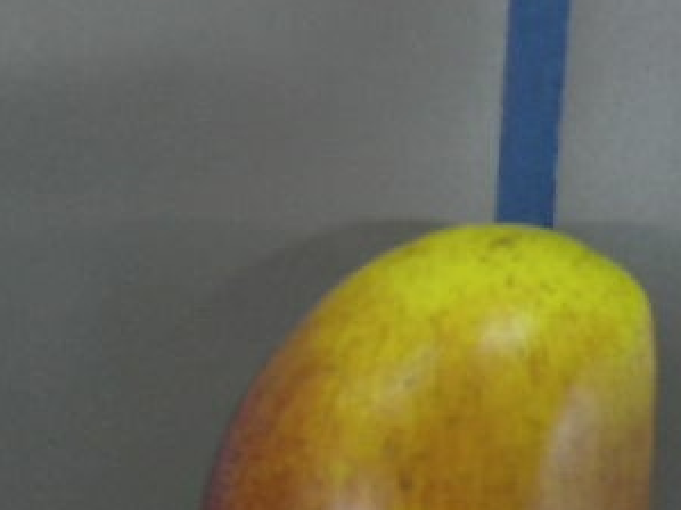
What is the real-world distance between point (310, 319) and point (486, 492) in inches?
1.36

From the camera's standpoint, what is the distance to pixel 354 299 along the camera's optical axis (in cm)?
13.6

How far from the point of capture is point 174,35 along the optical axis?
6.57 inches

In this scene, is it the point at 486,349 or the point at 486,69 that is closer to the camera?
the point at 486,349

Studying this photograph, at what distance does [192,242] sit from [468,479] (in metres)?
0.067

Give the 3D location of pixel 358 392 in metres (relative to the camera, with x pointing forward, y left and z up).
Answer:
(0.127, -0.002, -0.017)

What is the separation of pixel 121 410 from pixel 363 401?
5.9 cm

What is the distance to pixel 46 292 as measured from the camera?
16.9cm

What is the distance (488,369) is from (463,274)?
13 mm

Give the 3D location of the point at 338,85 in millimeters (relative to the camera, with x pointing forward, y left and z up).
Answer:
(169, 0, 27)

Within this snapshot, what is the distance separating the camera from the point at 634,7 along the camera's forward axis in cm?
17.0

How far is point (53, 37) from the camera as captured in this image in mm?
166

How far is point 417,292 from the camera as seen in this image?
5.18 inches

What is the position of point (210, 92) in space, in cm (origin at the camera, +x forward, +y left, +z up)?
(16.8, 2.0, 2.6)

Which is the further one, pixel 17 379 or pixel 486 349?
pixel 17 379

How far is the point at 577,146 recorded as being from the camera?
0.562 ft

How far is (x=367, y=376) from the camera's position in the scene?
0.127 meters

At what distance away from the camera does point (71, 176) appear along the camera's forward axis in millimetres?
168

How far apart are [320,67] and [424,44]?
0.017 meters

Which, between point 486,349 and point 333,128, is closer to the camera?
point 486,349

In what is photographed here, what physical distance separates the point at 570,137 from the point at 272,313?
56 millimetres
